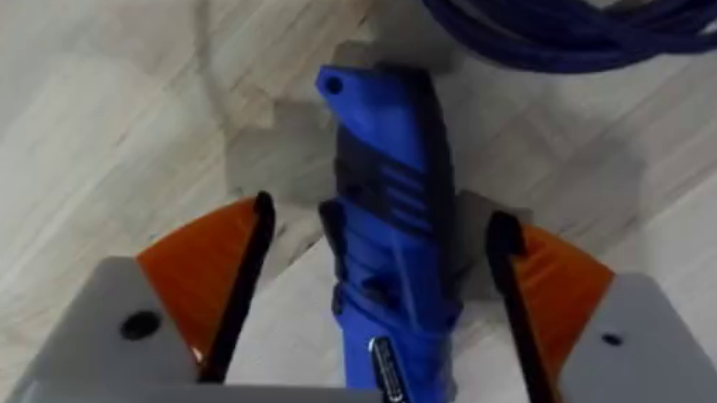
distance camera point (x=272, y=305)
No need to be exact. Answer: 26 centimetres
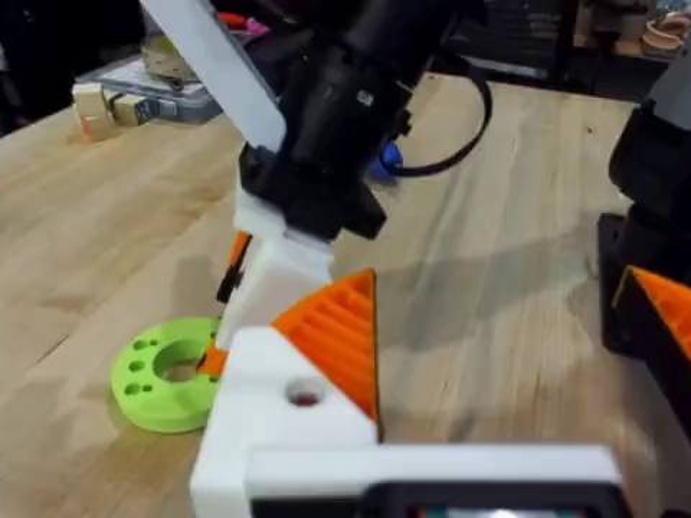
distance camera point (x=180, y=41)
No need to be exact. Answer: 22 centimetres
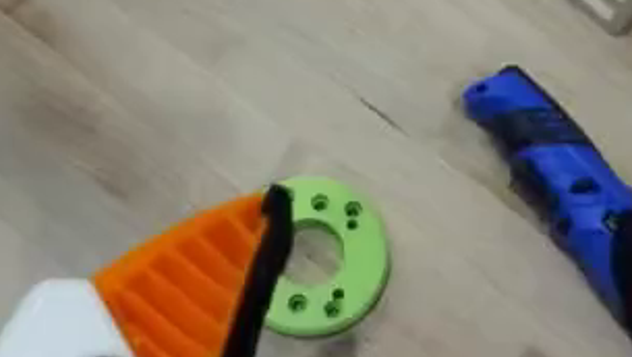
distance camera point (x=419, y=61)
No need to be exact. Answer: 48 centimetres
